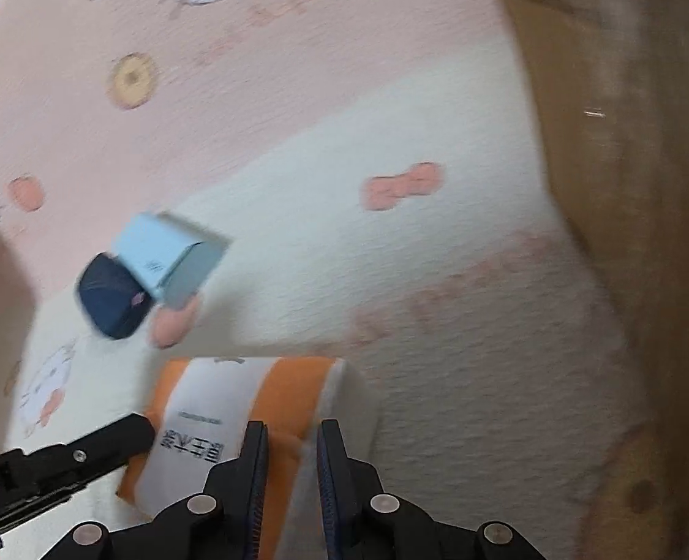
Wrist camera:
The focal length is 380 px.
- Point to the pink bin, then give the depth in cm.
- not found
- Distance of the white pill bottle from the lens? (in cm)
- no white pill bottle visible
- Where along the depth axis is the dark blue pouch, counting from the camera? (in cm)
- 29.3 centimetres
- How much distance separates the camera from point [523, 362]? (in cm)
- 14.4 centimetres
